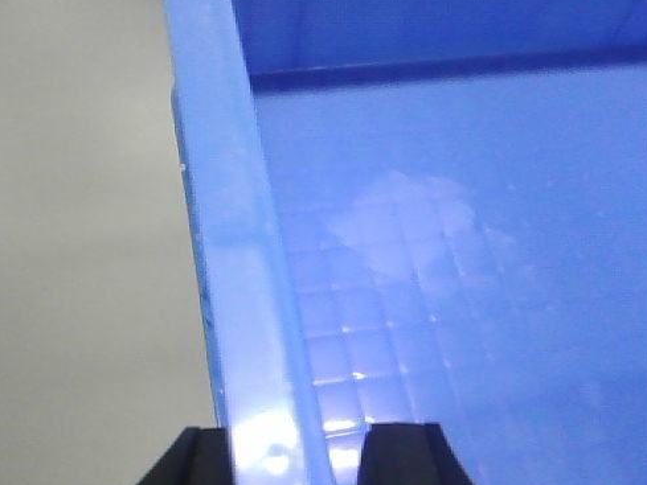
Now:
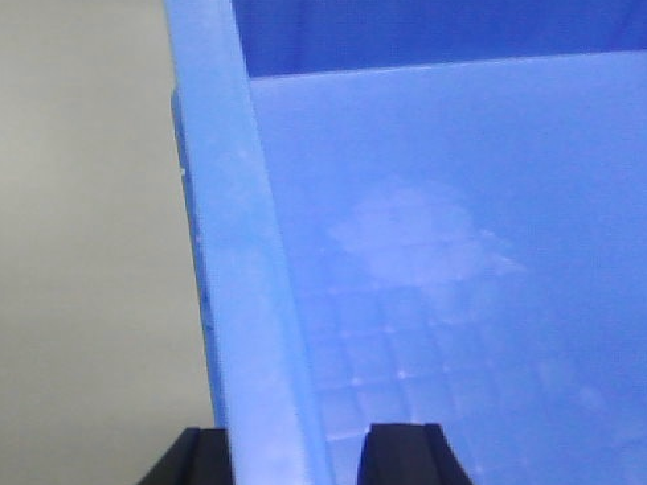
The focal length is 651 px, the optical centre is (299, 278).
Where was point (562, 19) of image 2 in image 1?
[565, 15]
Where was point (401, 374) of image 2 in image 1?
[401, 370]
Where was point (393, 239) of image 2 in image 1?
[395, 238]
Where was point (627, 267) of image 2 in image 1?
[630, 265]
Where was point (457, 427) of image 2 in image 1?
[456, 424]
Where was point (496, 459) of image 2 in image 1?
[498, 458]
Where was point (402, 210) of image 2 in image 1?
[404, 209]
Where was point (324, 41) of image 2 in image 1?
[325, 38]
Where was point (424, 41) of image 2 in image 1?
[425, 38]
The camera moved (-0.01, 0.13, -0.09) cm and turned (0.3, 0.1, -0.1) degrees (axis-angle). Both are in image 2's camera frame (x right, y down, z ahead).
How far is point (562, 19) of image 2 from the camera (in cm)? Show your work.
Same point in image 1: (565, 15)
Lens distortion: small
Without the rotation = (565, 15) rotated by (-0.3, -0.1, 0.1) degrees = (564, 20)
Parallax in x = 564 − 562 = 2 px, too small to triangulate
Estimated depth ≈ 37.0 cm
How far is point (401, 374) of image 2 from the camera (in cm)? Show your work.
Same point in image 1: (401, 370)
Lens distortion: small
Without the rotation = (401, 370) rotated by (-0.3, -0.1, 0.1) degrees = (400, 374)
Parallax in x = 400 − 401 = -1 px, too small to triangulate
Estimated depth ≈ 27.7 cm
